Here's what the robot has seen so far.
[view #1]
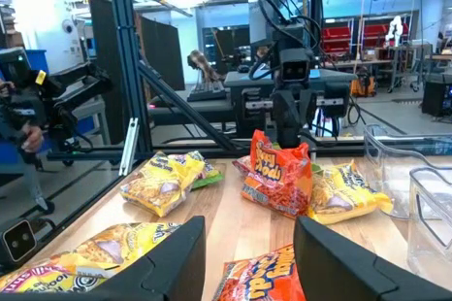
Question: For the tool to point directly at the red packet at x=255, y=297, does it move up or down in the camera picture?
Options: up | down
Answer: down

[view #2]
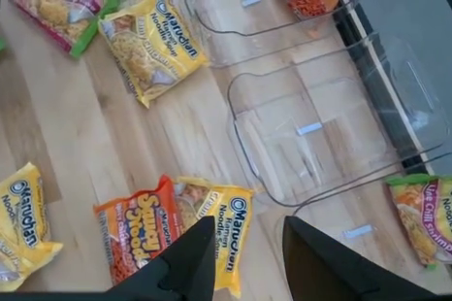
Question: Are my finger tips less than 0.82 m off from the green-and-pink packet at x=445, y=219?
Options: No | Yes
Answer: Yes

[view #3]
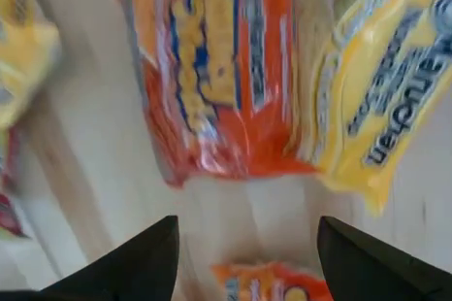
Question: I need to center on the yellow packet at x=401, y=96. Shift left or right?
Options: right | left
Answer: right

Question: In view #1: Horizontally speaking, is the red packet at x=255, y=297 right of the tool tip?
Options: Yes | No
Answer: Yes

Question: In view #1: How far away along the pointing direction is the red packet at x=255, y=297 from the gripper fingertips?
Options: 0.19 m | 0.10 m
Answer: 0.10 m

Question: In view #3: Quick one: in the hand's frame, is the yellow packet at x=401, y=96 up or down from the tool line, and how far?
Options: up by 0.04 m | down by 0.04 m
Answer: up by 0.04 m

